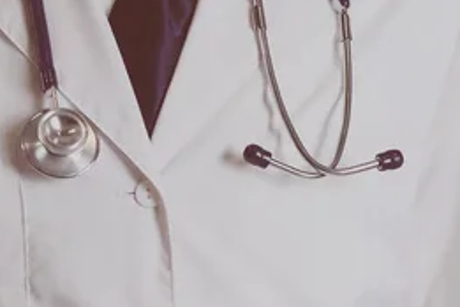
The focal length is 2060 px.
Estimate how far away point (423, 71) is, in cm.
132.2
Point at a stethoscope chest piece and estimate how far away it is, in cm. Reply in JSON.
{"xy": [60, 143], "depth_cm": 118.9}
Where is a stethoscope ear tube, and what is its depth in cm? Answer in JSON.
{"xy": [374, 164], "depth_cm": 125.6}
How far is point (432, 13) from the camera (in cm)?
133.1
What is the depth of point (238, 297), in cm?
122.6
